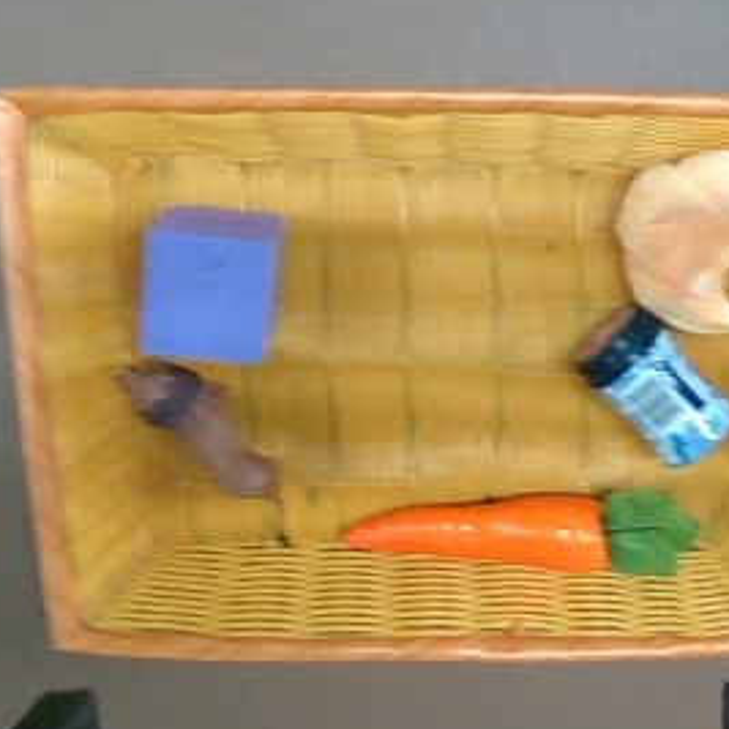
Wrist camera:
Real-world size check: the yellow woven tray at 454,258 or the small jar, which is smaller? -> The small jar.
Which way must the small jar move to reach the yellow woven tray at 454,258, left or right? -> Left.
